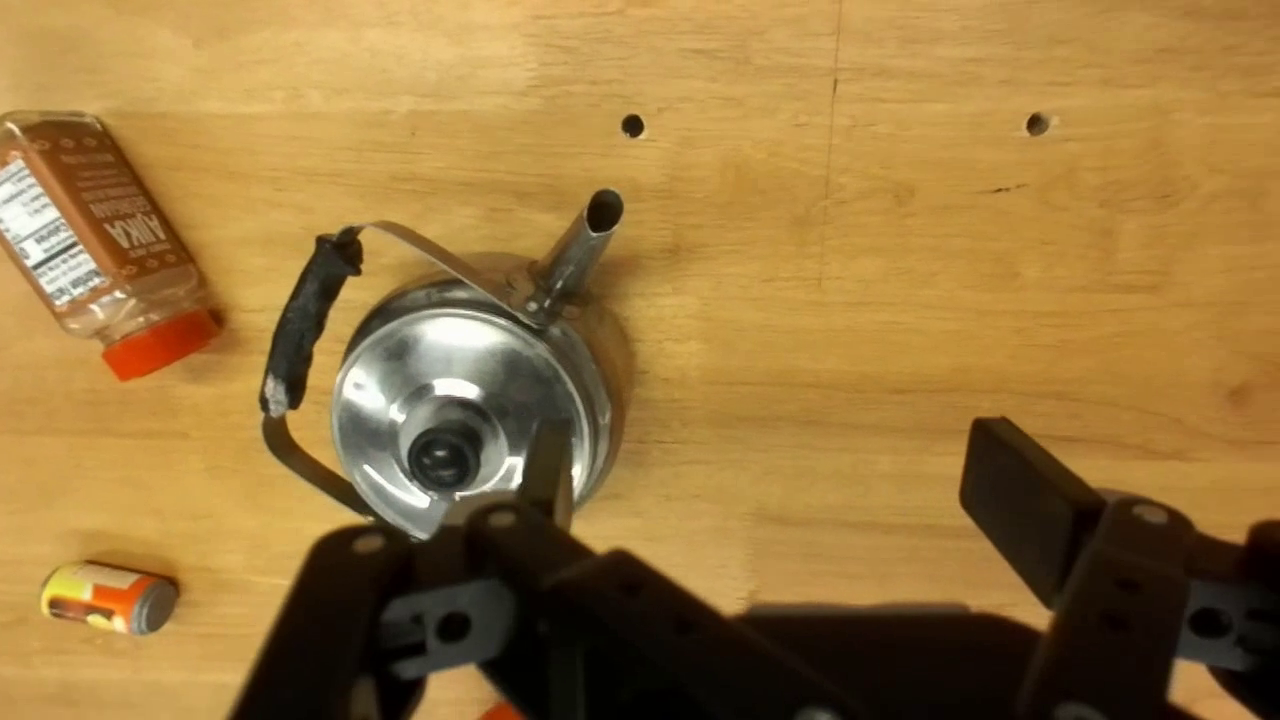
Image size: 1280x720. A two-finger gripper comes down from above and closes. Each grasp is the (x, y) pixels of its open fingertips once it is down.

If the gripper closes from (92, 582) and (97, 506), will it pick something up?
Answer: No

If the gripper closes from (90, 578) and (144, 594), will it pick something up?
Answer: No

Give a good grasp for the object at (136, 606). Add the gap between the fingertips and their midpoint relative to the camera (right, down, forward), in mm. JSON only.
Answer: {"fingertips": [[48, 549], [189, 622]], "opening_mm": 78, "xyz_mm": [-268, 114, 378]}

